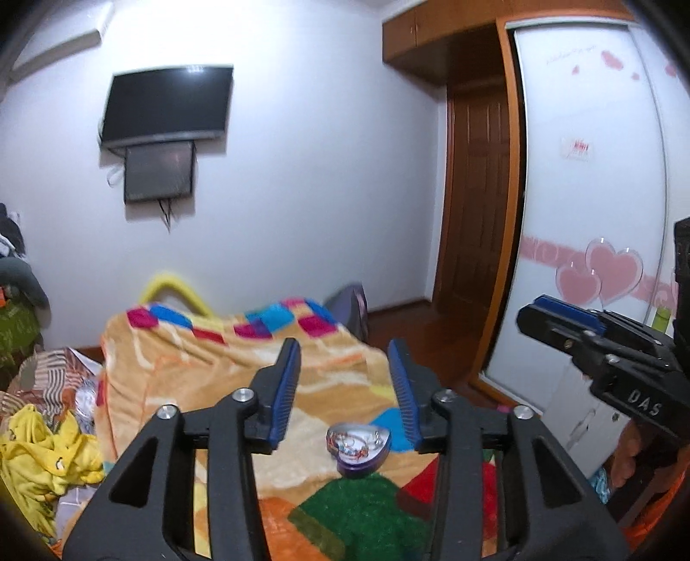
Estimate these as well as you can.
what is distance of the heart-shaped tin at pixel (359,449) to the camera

0.34 metres.

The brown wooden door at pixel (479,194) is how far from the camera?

1.77 metres.

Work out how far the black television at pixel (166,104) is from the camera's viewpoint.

0.90 metres.

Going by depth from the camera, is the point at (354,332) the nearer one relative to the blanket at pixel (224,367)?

No.

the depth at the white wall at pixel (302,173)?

1.49 metres.

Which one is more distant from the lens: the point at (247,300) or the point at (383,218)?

The point at (383,218).

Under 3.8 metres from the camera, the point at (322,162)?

Yes.

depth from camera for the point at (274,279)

1.60 metres.

